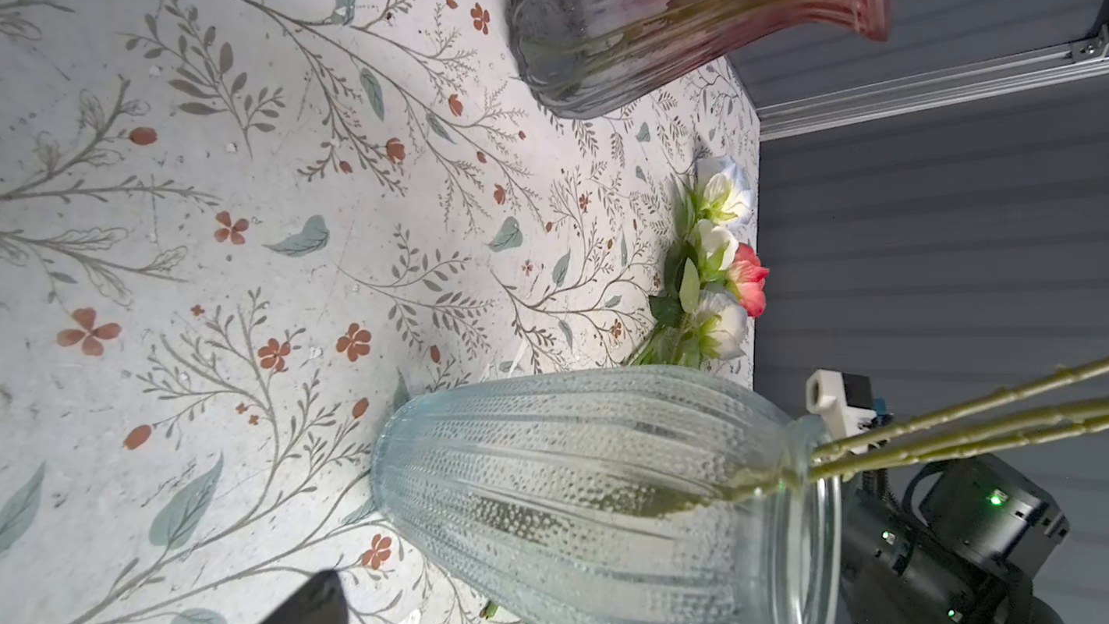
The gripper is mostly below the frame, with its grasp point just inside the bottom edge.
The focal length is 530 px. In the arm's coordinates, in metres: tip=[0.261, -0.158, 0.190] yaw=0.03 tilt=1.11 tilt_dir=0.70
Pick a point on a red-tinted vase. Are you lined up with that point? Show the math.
Red-tinted vase: pixel (632, 5)
Spot straight below the gripper: (174, 487)
Offset right in the picture ≈ 0.167 m
Offset up in the picture ≈ 0.234 m
Picture right, in the arm's axes = (cos(yaw), sin(yaw)) = (cos(0.03), sin(0.03)) = (1.000, 0.030)
Picture up, in the arm's axes = (-sin(yaw), cos(yaw)) = (-0.030, 1.000)
Move = offset right · picture right + offset up · picture up = 0.167 · (1.000, 0.030) + 0.234 · (-0.030, 1.000) = (0.160, 0.239) m
Goal = tip + move = (0.261, -0.158) + (0.160, 0.239) = (0.421, 0.081) m
Distance to move = √(0.160² + 0.239²) = 0.288 m
Lined up (within 0.02 m)? 0.288 ≥ 0.02, so no
